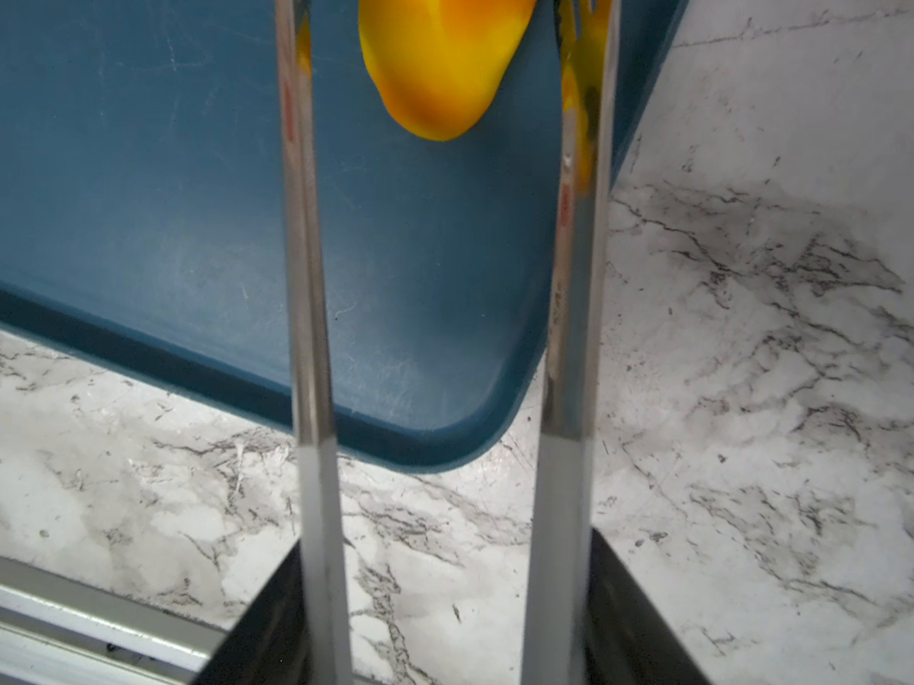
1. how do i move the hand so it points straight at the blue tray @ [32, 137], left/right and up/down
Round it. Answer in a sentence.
Aligning the claw with the blue tray in the gripper frame takes 14 centimetres to the left and 6 centimetres up.
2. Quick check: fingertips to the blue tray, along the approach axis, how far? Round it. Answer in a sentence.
The forward distance from the fingertips along the approach axis to the blue tray is 10 centimetres.
